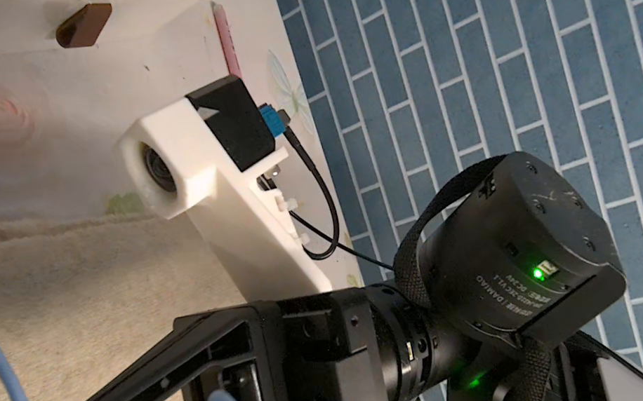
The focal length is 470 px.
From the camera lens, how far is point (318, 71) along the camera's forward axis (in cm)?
74.0

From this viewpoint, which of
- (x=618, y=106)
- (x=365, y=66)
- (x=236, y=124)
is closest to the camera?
(x=236, y=124)

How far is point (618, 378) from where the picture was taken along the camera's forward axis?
0.227 metres

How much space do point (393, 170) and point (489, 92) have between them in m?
0.171

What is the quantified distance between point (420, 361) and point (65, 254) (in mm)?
221

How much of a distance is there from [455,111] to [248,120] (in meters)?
0.524

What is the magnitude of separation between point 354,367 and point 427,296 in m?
0.062

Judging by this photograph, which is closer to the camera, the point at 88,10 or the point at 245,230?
the point at 245,230

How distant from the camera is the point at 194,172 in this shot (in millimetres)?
166

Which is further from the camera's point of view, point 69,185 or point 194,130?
point 69,185

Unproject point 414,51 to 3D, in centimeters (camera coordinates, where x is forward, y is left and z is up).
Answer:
(67.9, -13.3, 19.2)

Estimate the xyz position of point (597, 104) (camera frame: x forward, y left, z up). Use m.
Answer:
(0.585, -0.353, 0.112)

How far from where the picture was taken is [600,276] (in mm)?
169

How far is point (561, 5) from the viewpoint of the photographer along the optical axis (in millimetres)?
593

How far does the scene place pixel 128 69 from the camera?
0.408 metres

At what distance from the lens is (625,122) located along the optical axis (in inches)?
22.53

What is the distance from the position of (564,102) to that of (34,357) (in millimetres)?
614

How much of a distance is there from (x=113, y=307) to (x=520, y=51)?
55.9cm

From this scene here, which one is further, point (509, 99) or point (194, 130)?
point (509, 99)

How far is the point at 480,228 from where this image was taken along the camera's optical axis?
179mm

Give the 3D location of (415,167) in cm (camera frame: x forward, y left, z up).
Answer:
(70.0, -14.1, 4.3)

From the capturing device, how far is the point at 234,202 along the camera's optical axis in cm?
18.0

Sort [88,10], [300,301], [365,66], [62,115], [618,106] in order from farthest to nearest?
1. [365,66]
2. [618,106]
3. [62,115]
4. [88,10]
5. [300,301]
